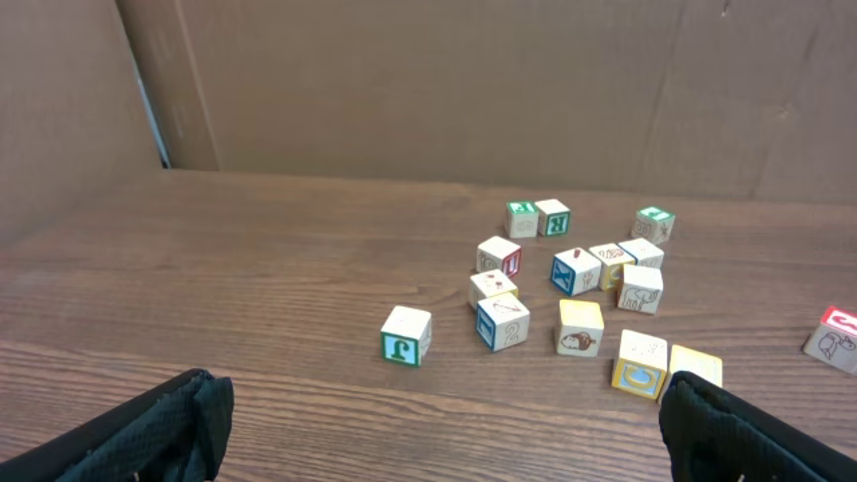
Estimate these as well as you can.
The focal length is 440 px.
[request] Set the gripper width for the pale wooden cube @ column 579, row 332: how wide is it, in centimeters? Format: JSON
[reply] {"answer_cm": 3.2}
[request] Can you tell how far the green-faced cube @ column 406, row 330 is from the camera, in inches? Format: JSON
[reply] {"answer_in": 12.4}
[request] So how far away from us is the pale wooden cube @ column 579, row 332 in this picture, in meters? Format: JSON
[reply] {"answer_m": 0.317}
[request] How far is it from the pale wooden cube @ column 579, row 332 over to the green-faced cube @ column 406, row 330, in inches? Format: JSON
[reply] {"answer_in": 5.0}
